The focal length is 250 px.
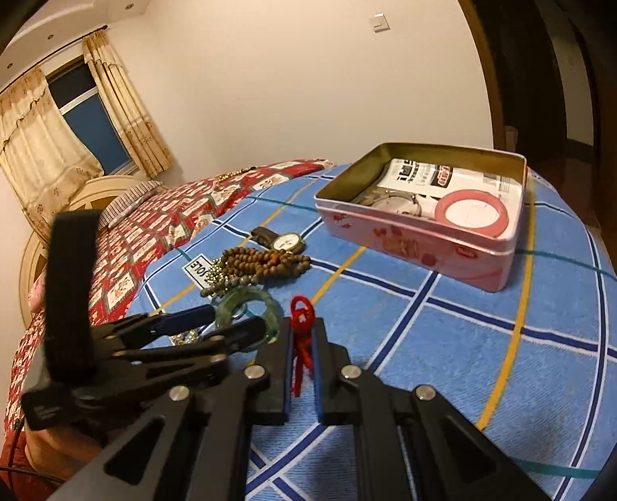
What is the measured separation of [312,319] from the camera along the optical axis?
0.11 metres

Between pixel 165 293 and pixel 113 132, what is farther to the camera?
pixel 113 132

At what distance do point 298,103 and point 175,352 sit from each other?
5.222ft

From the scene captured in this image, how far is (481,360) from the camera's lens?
107 millimetres

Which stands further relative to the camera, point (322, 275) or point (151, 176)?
point (151, 176)

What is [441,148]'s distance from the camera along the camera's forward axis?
0.792 ft

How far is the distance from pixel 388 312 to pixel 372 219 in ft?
0.26

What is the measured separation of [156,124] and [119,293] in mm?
2177

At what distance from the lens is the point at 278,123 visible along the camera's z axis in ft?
5.10

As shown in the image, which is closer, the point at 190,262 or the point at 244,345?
the point at 244,345

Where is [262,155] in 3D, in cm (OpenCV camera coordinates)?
(-37.1, -78.1, 186.3)

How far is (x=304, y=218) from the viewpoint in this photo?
0.31 m

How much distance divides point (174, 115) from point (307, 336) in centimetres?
255.5

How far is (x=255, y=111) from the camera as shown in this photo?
1569mm

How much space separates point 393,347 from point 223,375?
10.4 cm

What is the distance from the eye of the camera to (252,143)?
1.82 meters

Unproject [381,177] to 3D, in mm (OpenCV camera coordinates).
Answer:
(100, -101, 313)

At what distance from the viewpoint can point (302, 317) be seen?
11.3 centimetres

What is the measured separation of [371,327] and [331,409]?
106mm

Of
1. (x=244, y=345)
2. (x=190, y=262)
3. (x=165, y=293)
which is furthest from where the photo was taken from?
(x=190, y=262)

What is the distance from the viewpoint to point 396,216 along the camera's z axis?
0.18 metres

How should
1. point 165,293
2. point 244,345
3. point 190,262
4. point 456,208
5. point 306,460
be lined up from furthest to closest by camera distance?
point 190,262
point 165,293
point 456,208
point 244,345
point 306,460

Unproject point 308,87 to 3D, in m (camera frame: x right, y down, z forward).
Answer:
(0.012, -0.989, 1.232)
